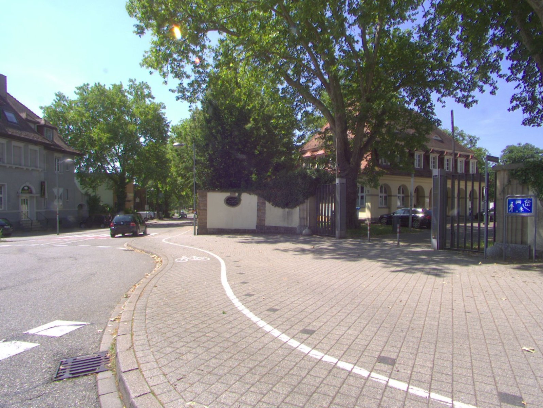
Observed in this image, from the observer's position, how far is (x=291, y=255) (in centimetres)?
1117

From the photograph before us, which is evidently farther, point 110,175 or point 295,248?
point 110,175

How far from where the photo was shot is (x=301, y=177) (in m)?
18.9

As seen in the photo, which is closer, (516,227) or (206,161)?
(516,227)

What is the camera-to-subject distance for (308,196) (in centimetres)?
1891

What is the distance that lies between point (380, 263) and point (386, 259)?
95 centimetres

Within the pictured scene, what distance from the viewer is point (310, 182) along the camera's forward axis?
18.6m

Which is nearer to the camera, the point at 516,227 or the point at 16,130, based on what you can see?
the point at 516,227

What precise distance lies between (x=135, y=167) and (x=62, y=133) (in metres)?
9.73

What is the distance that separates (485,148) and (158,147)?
155 feet

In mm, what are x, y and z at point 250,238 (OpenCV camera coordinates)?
(-1123, 1777, 17832)

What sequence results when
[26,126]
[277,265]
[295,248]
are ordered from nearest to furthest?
[277,265]
[295,248]
[26,126]

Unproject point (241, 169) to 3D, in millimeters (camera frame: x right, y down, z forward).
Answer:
(-2038, -2261, 22845)

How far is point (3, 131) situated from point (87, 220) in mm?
13477

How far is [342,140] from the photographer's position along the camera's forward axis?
2002 cm

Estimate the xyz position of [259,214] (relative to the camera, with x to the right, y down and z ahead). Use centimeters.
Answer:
(-75, 67, 2140)

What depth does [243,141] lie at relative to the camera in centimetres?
2142

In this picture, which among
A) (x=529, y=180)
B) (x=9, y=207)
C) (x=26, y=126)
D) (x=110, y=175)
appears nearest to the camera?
(x=529, y=180)

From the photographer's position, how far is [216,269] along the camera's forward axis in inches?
333

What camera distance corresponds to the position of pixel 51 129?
38.6 m

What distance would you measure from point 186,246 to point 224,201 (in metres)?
8.09

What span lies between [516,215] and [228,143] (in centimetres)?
1596

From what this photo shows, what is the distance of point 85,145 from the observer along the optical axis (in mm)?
43649
